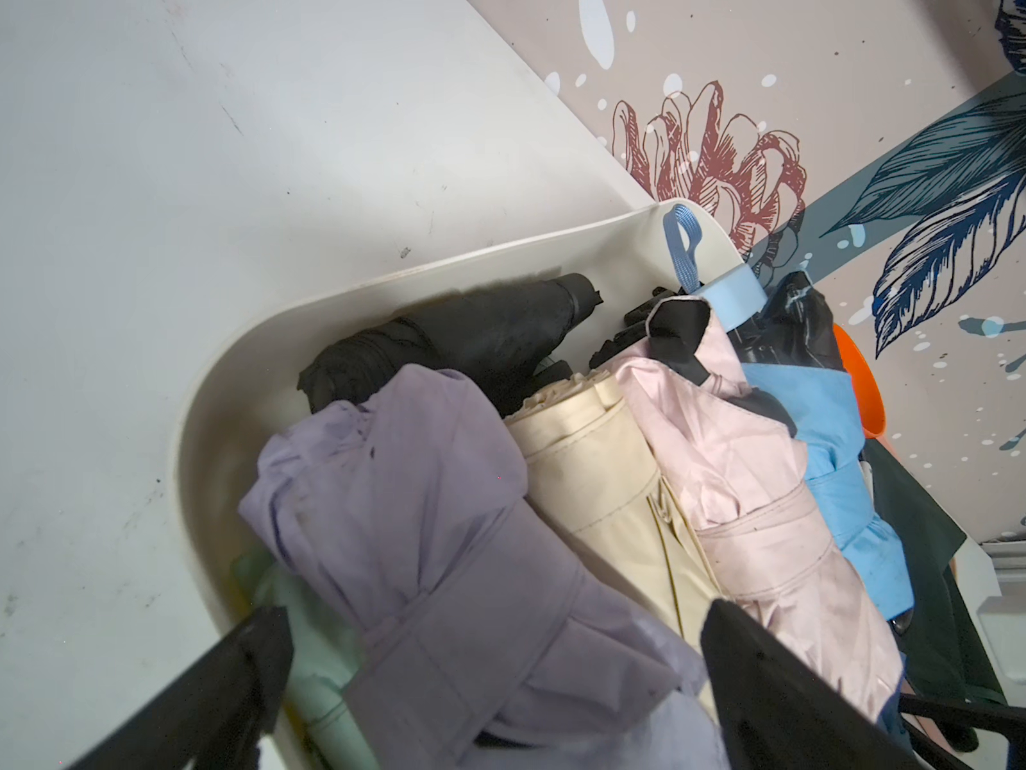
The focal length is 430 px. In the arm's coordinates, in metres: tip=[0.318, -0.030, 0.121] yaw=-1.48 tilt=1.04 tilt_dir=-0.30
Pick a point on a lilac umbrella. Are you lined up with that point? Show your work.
Lilac umbrella: pixel (424, 534)
Spot straight below the gripper: (466, 619)
Gap right in the image ≈ -0.012 m
Gap up in the image ≈ 0.017 m
Image right, in the arm's axes = (cos(yaw), sin(yaw)) = (cos(-1.48), sin(-1.48)) = (0.091, -0.996)
Image up, in the arm's axes = (-sin(yaw), cos(yaw)) = (0.996, 0.091)
Move = gap right × image right + gap up × image up = -0.012 × (0.091, -0.996) + 0.017 × (0.996, 0.091) = (0.016, 0.013) m
New position = tip + move = (0.318, -0.030) + (0.016, 0.013) = (0.334, -0.017) m
Distance to move = √(0.016² + 0.013²) = 0.021 m
Lined up (within 0.02 m)? 0.021 ≥ 0.02, so no
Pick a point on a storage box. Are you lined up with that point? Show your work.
Storage box: pixel (356, 293)
Spot straight below the gripper: (466, 619)
Gap right in the image ≈ -0.033 m
Gap up in the image ≈ 0.089 m
Image right, in the arm's axes = (cos(yaw), sin(yaw)) = (cos(-1.48), sin(-1.48)) = (0.091, -0.996)
Image up, in the arm's axes = (-sin(yaw), cos(yaw)) = (0.996, 0.091)
Move = gap right × image right + gap up × image up = -0.033 × (0.091, -0.996) + 0.089 × (0.996, 0.091) = (0.086, 0.041) m
New position = tip + move = (0.318, -0.030) + (0.086, 0.041) = (0.404, 0.011) m
Distance to move = √(0.086² + 0.041²) = 0.095 m
Lined up (within 0.02 m)? 0.095 ≥ 0.02, so no
